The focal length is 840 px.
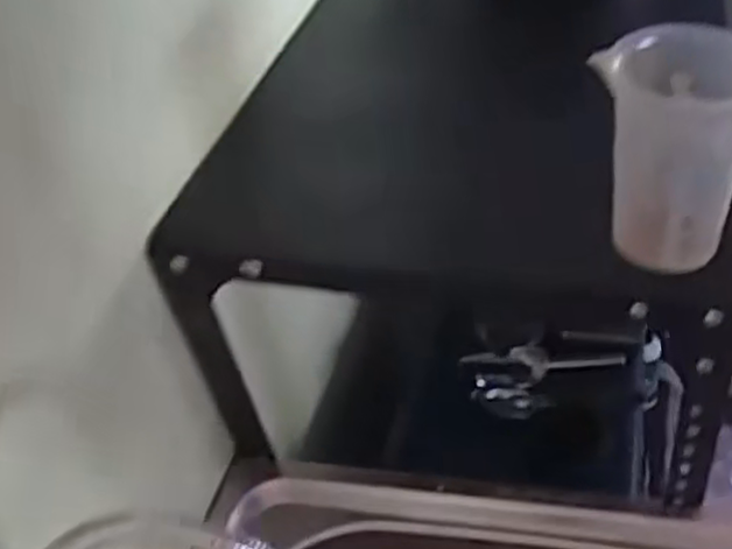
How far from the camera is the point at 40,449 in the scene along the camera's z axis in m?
0.506

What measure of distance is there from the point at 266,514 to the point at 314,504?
0.127 ft

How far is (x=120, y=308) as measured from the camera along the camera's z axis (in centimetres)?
55.8

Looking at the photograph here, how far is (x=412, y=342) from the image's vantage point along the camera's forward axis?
0.921 m

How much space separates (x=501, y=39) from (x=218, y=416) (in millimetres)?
772

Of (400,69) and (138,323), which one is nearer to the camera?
(138,323)

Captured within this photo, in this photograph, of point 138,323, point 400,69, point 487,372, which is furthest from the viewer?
point 400,69

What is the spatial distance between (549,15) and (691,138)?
80.0 centimetres

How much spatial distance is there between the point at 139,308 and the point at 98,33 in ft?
0.784

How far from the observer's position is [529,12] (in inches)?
46.77

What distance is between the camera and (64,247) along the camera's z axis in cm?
52.5

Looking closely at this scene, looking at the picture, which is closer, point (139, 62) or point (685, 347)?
point (139, 62)

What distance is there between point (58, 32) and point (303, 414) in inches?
17.97

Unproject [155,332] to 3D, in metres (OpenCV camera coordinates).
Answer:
(-0.136, 0.039, 0.601)

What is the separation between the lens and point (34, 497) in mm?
505

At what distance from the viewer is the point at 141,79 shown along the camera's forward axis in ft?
2.352

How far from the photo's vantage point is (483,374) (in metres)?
0.903

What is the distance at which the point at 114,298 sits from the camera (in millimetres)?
560

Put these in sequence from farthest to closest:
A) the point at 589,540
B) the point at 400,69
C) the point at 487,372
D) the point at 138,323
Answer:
the point at 400,69 > the point at 487,372 > the point at 589,540 > the point at 138,323

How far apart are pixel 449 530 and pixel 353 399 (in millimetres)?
277

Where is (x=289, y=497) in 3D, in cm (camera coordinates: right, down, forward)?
(-6.1, 18.7, 73.5)

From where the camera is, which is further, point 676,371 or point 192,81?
point 676,371

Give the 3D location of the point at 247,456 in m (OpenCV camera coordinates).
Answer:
(-0.096, 0.154, 0.748)
